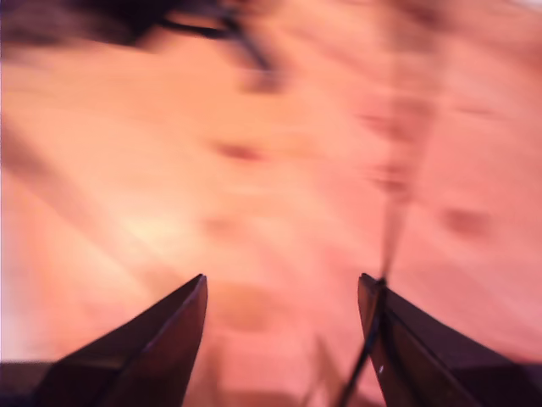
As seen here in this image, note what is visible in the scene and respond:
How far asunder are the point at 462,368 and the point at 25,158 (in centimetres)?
42.6

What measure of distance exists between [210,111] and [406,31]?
27.1cm

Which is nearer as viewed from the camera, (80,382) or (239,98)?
(80,382)

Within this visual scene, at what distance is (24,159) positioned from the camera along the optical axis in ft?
1.250

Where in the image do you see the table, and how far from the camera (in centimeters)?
[255, 195], 32.8 centimeters

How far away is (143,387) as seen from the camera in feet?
0.275

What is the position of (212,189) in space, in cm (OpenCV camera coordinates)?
(-5.6, -1.4, 33.6)

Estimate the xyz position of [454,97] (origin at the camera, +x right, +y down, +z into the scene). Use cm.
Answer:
(18.0, -10.9, 39.0)

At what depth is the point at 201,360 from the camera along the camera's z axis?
24.3 centimetres

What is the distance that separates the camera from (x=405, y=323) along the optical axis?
3.74 inches

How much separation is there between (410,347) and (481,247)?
219 mm

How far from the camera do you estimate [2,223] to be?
0.331 metres

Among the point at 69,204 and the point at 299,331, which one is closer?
the point at 299,331

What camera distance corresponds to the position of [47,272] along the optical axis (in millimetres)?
296

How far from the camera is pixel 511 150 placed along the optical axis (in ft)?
1.106

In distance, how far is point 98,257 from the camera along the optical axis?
0.300m

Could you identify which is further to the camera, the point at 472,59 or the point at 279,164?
the point at 472,59

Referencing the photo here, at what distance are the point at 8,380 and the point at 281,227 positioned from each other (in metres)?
0.254
